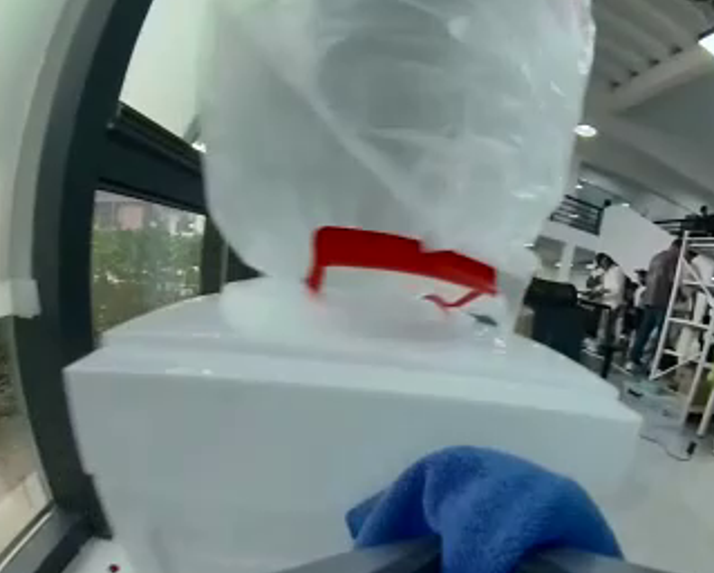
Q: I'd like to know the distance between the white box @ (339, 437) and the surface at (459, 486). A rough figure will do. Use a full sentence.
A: The surface at (459, 486) lies at a distance from the white box @ (339, 437) of about 0.05 meters.
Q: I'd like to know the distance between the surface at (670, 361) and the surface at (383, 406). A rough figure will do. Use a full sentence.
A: The surface at (383, 406) lies at a distance from the surface at (670, 361) of about 4.08 meters.
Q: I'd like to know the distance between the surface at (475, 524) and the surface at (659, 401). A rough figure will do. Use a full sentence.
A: The surface at (659, 401) lies at a distance from the surface at (475, 524) of about 3.56 meters.
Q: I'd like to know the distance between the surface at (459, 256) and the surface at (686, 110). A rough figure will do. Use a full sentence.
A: The surface at (686, 110) lies at a distance from the surface at (459, 256) of about 3.58 meters.
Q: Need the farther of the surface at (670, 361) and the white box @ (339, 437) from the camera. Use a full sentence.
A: Between the surface at (670, 361) and the white box @ (339, 437), the greater distance from the camera belongs to the surface at (670, 361).
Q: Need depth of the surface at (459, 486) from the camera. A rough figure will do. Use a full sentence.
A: In camera coordinates, the surface at (459, 486) has a depth of 0.09 meters.
